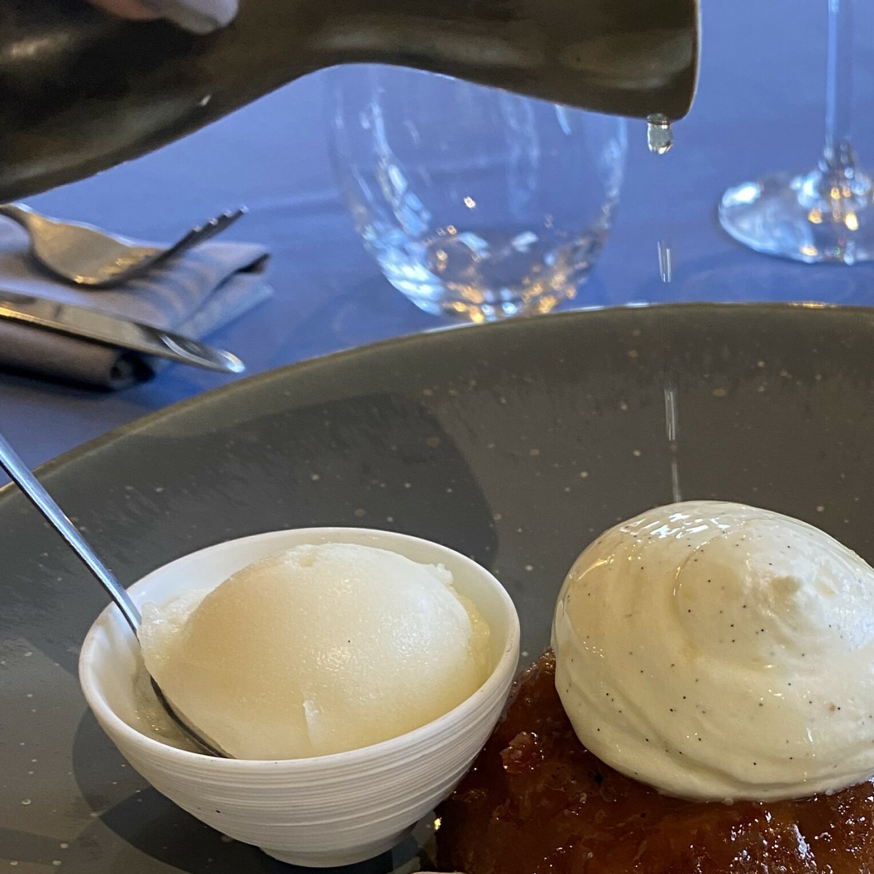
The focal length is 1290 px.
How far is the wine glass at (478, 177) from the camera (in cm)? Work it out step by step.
Edge pixels: (331, 151), (626, 151)
Real size ≈ 7.8 cm
Size in the image = 626 - 331 = 295 px
Distance from the camera = focal length * real size / size in the image = 1290 * 7.8 / 295 = 34.1 cm
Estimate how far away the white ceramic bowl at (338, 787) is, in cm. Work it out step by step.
Edge pixels: (80, 679), (513, 679)
Real size ≈ 6.9 cm
Size in the image = 513 - 80 = 433 px
Distance from the camera = focal length * real size / size in the image = 1290 * 6.9 / 433 = 20.6 cm
